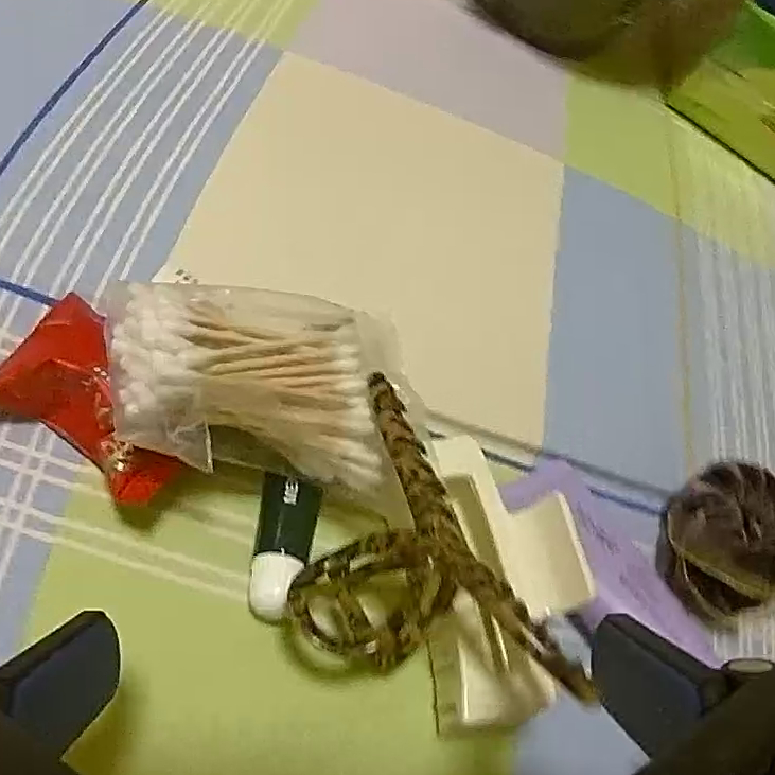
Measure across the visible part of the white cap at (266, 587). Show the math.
Real size ≈ 1.8 cm
Edge pixels: (256, 613), (282, 553)
Size in pixels = sqrt((282 - 256)^2 + (613 - 553)^2) = 65 px
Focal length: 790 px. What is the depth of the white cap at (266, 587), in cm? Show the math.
Depth = focal length * real size / size in pixels = 790 * 1.8 / 65 = 21.9 cm
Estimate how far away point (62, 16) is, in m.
0.298
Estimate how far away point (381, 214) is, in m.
0.303
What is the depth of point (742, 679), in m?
0.092
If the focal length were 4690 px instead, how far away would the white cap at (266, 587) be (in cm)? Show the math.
Depth = focal length * real size / size in pixels = 4690 * 1.8 / 65 = 129.9 cm
